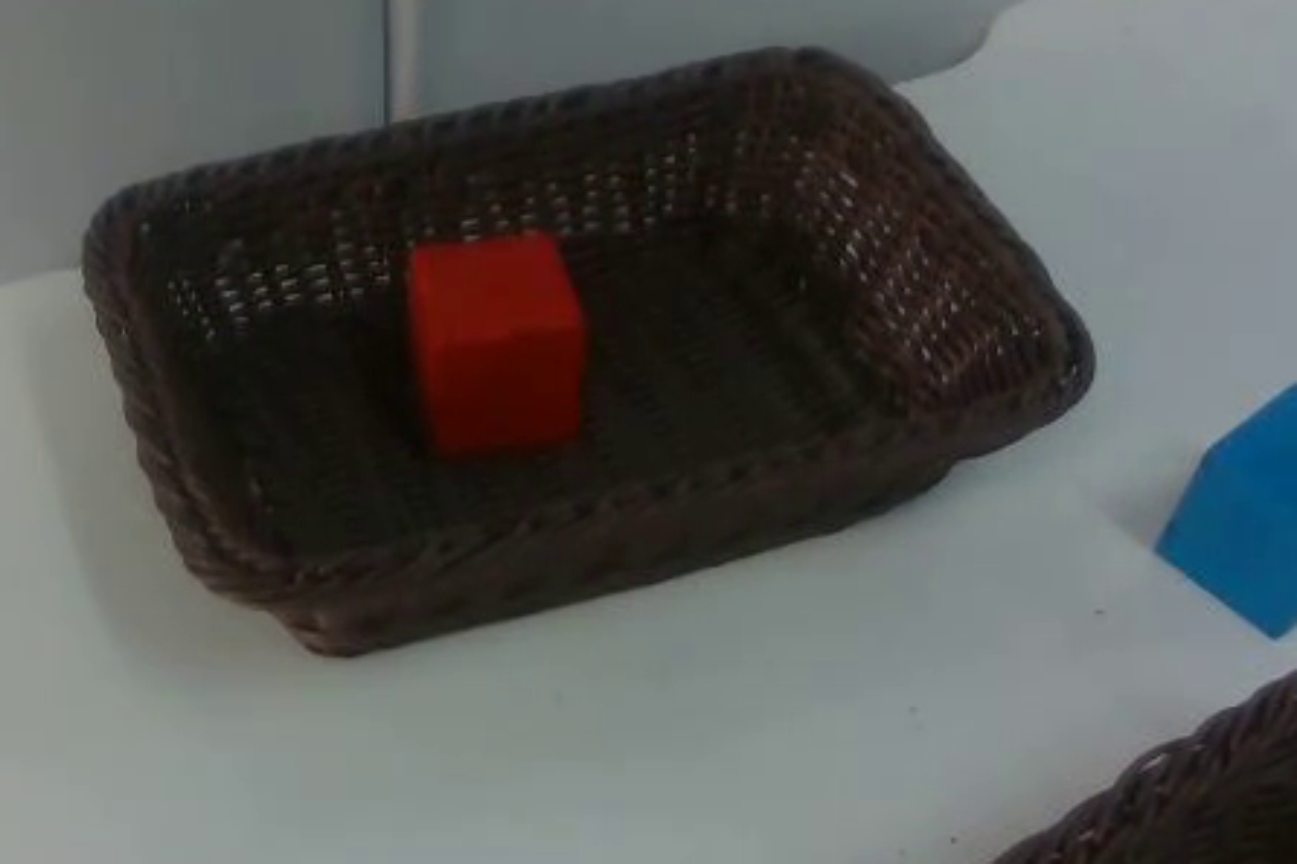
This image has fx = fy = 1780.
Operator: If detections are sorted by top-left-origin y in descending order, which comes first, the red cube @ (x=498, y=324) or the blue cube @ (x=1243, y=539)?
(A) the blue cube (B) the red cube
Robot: A
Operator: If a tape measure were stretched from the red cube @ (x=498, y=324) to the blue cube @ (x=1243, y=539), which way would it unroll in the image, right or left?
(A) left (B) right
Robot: B
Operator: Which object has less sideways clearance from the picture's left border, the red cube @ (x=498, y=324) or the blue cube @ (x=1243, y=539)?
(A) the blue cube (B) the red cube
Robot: B
